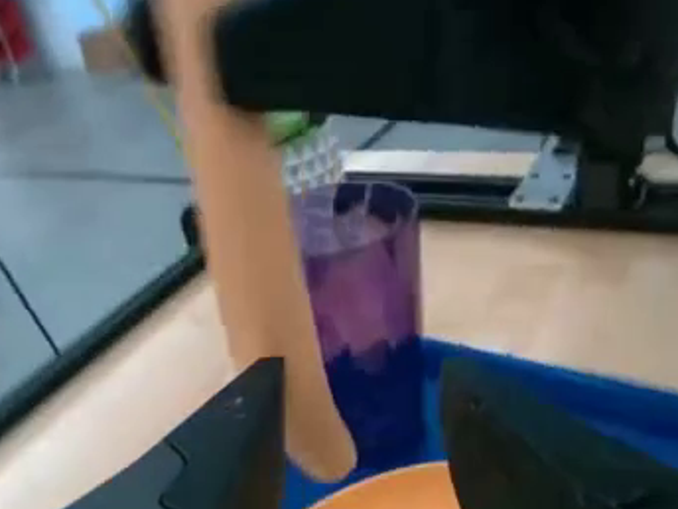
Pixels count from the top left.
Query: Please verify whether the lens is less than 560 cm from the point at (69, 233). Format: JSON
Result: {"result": true}
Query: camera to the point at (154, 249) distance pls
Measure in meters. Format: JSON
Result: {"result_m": 2.865}
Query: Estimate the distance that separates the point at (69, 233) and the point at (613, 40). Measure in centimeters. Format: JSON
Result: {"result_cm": 340.5}
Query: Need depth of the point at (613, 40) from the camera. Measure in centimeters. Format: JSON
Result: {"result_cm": 10.9}
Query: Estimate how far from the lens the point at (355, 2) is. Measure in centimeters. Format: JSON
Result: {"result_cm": 8.9}
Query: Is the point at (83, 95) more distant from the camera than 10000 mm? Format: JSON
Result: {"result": false}
